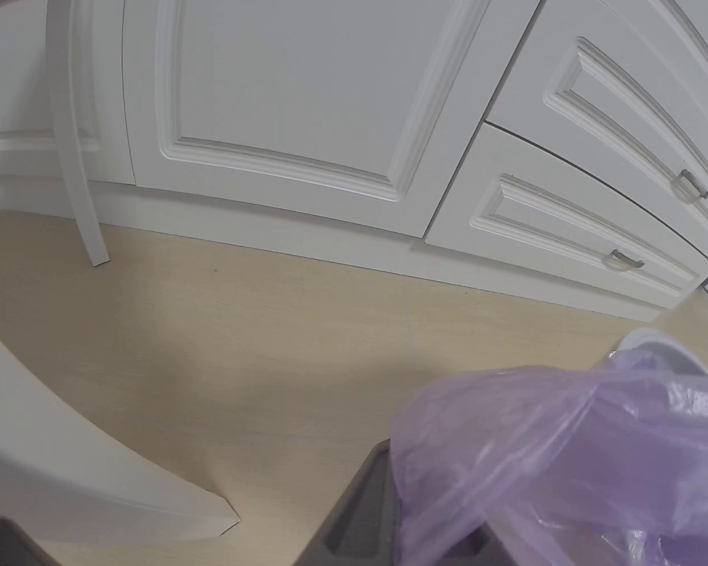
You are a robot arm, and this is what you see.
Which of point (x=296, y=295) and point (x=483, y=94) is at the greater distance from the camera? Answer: Point (x=296, y=295)
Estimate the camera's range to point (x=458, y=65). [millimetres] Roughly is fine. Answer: ~241 mm
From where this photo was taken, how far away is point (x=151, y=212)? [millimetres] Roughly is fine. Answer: ~382 mm
